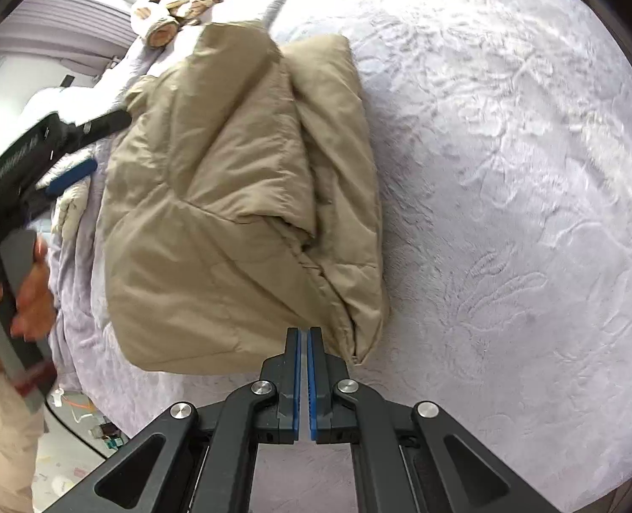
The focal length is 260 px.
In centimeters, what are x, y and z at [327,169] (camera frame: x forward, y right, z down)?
(15.3, 0.7, -5.3)

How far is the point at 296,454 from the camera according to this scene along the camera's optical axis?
0.172 meters

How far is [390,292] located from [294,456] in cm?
15.9

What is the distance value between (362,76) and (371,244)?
144 mm

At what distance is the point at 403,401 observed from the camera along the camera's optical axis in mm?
140

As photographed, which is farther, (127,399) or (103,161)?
(103,161)

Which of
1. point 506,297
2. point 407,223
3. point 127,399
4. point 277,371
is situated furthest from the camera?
point 127,399

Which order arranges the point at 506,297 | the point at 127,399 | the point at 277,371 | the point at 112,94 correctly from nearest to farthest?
the point at 277,371, the point at 506,297, the point at 127,399, the point at 112,94

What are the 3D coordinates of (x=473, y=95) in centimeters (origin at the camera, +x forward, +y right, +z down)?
(13.1, 11.1, -11.3)

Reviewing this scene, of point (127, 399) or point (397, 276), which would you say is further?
point (127, 399)

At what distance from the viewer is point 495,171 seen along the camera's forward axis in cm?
12.6

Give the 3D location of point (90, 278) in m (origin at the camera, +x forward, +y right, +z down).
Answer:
(0.504, -0.599, 0.049)

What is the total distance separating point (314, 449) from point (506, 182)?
0.231 m

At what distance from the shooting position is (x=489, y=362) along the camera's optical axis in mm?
117

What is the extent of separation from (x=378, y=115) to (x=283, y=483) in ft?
1.052

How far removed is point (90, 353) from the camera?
490 millimetres

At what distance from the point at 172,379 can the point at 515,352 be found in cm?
34.5

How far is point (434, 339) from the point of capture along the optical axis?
0.448 feet

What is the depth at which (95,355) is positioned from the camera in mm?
473

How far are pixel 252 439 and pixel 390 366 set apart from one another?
0.111 metres

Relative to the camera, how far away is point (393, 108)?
0.161 m

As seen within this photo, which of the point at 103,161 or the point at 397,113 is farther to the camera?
the point at 103,161

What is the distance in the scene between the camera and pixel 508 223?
0.121m
